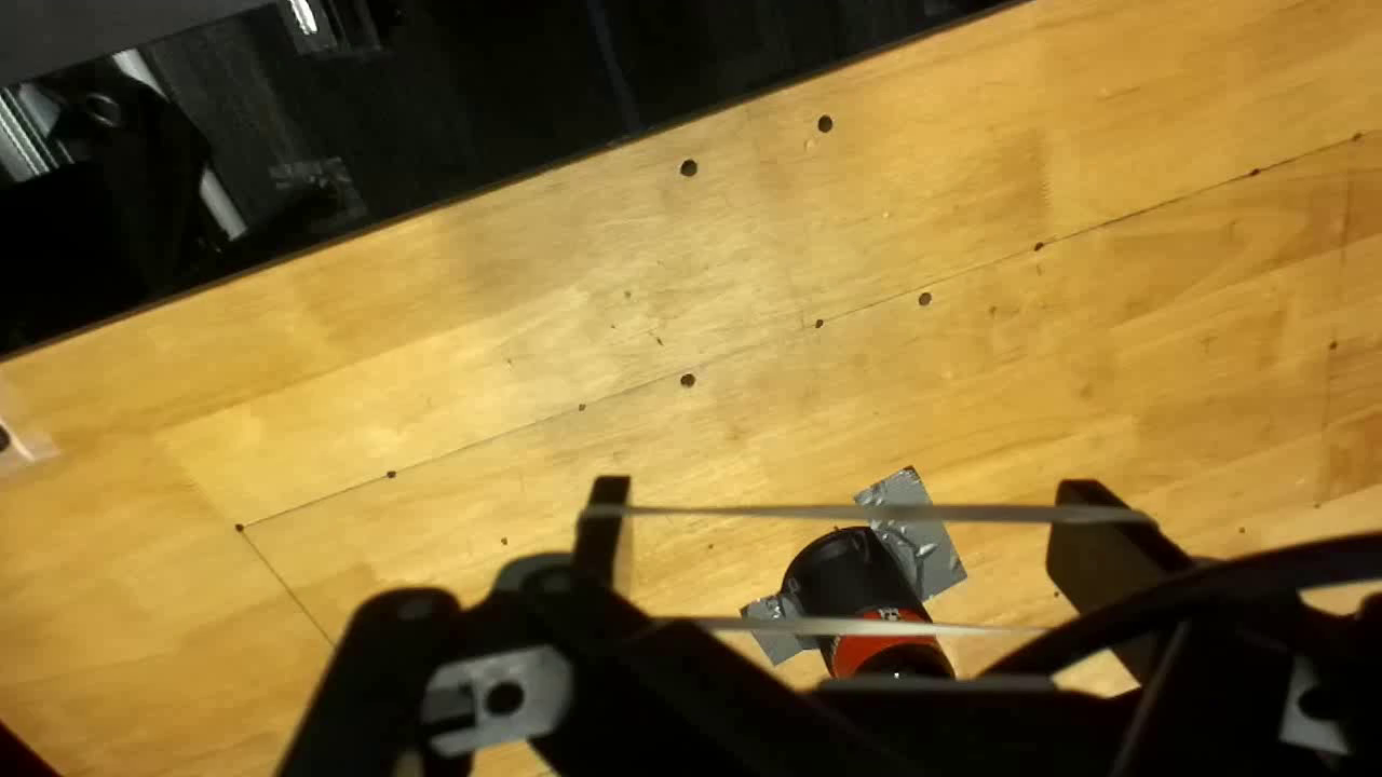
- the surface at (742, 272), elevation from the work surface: 0.0 inches
